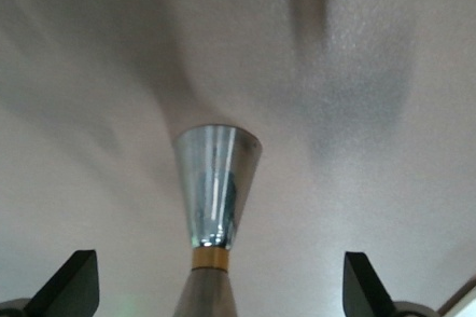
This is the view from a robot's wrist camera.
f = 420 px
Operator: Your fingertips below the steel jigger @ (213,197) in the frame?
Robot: Yes.
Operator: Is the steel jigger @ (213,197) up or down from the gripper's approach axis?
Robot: Move up.
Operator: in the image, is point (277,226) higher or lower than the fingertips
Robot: In the image, point (277,226) appears higher than the fingertips.
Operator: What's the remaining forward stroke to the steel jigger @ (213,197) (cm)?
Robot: About 0.8 cm, forward only.
